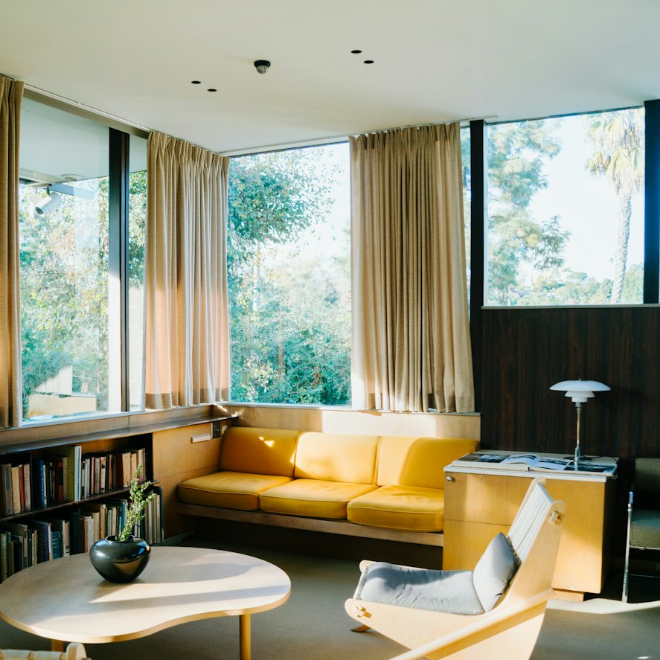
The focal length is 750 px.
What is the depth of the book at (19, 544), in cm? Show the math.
Opposite edges: (12, 522), (22, 569)
True size ~ 26.8 cm
Size in pixels = sqrt((22 - 12)**2 + (569 - 522)**2) = 48 px
Distance = focal length * true size / size in pixels = 750 * 26.8 / 48 = 418.8 cm
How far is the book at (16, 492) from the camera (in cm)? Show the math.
Opposite edges: (17, 466), (17, 513)
True size ~ 26.3 cm
Size in pixels = 513 - 466 = 47 px
Distance = focal length * true size / size in pixels = 750 * 26.3 / 47 = 419.7 cm
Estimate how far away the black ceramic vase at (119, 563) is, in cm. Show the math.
Opposite edges: (89, 555), (150, 555)
True size ~ 27.5 cm
Size in pixels = 150 - 89 = 61 px
Distance = focal length * true size / size in pixels = 750 * 27.5 / 61 = 338.1 cm
